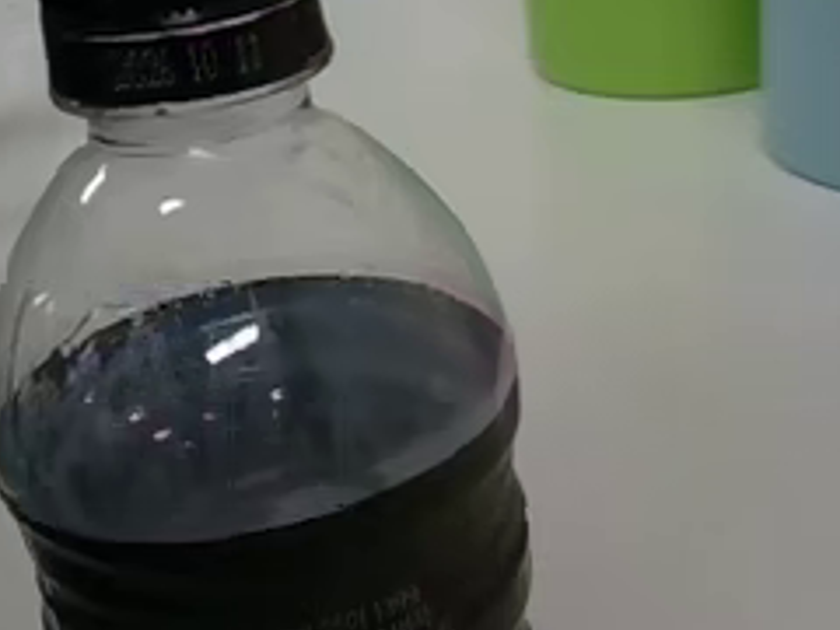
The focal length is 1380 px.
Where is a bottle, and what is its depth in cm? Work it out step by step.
Pixel: (281, 579)
Edge pixels: (36, 567), (518, 409)
Size in the image = √((518 - 36)² + (567 - 409)²) = 507 px
Real size ≈ 6.2 cm
Depth = focal length · real size / size in the image = 1380 · 6.2 / 507 = 16.9 cm
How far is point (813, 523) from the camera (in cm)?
34.2
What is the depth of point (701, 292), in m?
0.46
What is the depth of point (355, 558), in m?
0.16
